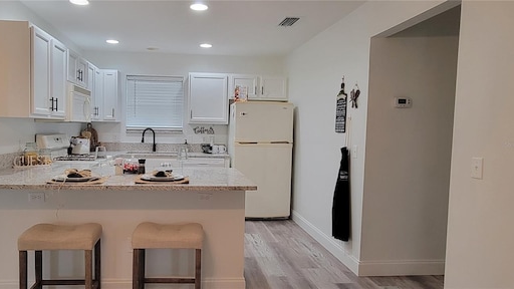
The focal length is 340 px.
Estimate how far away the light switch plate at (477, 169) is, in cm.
189.8
